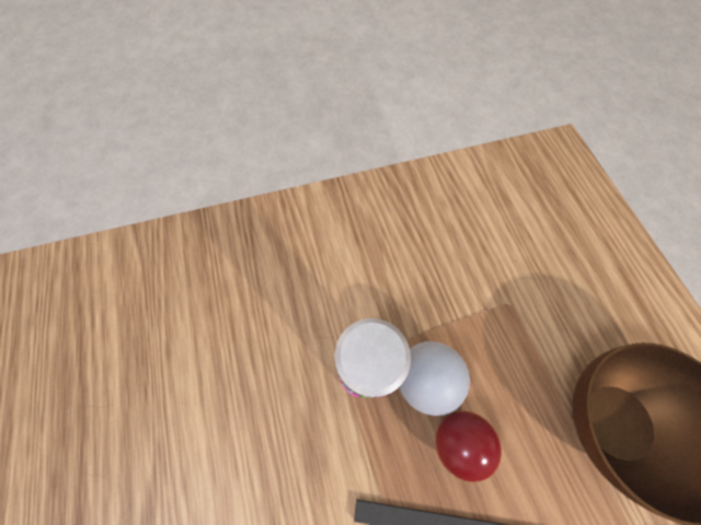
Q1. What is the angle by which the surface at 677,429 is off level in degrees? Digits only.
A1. 44

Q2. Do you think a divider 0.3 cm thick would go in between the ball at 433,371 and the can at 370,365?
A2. yes

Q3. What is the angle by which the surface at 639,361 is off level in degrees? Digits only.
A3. 59

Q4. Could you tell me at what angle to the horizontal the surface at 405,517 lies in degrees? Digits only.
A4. 0

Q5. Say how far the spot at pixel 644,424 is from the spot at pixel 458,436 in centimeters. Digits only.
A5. 20.8

